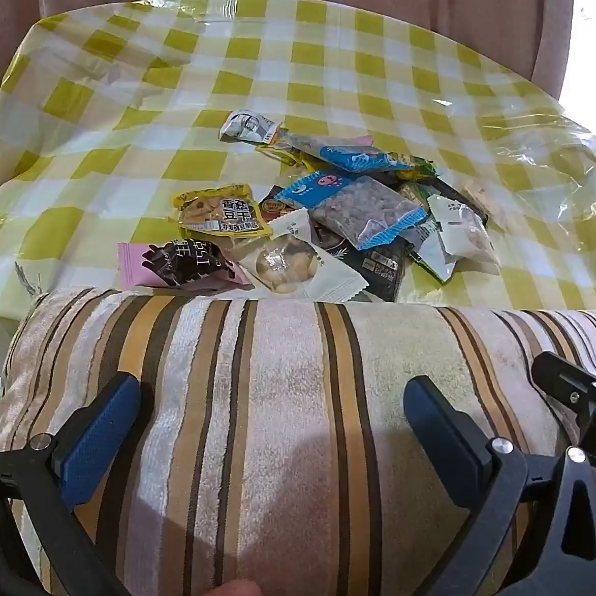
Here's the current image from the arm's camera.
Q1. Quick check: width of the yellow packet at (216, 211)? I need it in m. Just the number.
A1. 0.064

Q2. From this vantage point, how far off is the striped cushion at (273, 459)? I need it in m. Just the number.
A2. 0.090

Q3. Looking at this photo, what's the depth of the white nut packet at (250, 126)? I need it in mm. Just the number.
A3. 308

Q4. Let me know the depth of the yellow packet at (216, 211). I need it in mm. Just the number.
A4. 229

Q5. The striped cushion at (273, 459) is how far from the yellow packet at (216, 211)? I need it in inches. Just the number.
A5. 7.2

